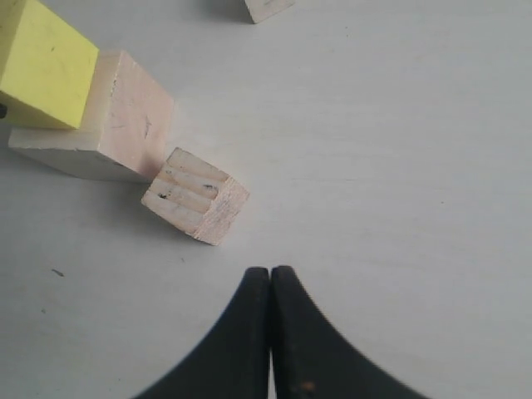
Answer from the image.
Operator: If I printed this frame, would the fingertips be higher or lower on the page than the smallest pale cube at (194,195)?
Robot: lower
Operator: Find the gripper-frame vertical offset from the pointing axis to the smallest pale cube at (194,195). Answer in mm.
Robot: down 34mm
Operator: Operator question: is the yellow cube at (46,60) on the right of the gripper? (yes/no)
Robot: no
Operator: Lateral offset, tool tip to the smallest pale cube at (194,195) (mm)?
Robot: left 48mm
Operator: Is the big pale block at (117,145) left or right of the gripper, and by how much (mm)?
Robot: left 106mm
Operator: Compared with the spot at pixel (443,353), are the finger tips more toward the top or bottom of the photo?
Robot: top
